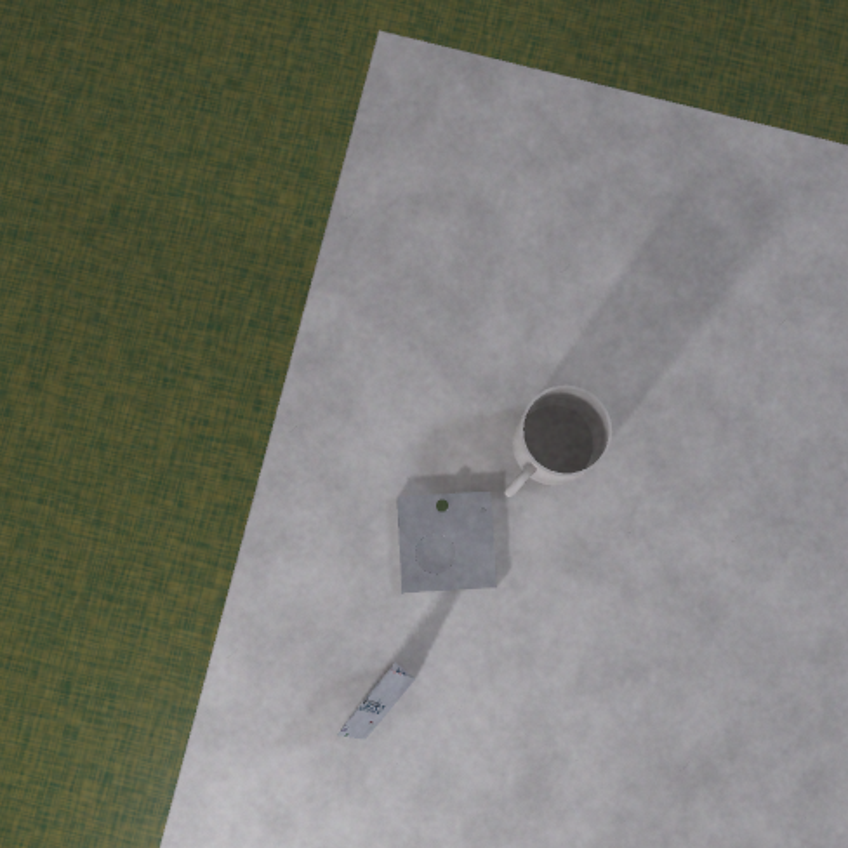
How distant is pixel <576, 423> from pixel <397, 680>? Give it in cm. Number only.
33.1
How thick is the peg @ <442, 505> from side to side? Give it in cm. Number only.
1.3
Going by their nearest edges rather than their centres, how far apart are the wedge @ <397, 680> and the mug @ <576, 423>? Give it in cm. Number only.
20.7
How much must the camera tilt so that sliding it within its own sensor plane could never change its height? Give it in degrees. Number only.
8
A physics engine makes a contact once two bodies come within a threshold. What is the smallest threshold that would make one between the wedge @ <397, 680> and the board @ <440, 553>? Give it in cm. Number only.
7.3
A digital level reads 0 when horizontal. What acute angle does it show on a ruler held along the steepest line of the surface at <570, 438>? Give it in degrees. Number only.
0
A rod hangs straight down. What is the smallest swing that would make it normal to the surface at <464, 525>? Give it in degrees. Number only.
0
